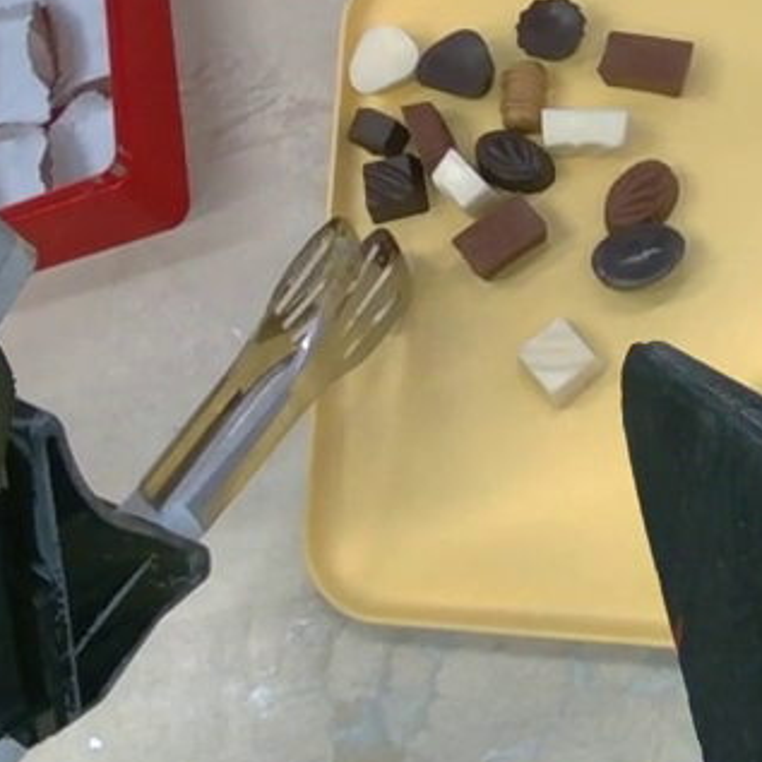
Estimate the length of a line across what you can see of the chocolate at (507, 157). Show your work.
Real span ≈ 3.4 cm
Endpoints: (485, 135), (541, 191)
Span in the image = sqrt((541 - 485)^2 + (191 - 135)^2) = 79 px
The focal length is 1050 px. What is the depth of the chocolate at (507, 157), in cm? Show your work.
Distance = focal length * real span / span in the image = 1050 * 3.4 / 79 = 45.2 cm
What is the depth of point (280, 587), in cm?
44.4
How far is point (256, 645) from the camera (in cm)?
44.0
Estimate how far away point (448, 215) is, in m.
0.466
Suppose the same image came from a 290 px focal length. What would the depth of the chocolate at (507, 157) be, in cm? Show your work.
Distance = focal length * real span / span in the image = 290 * 3.4 / 79 = 12.5 cm
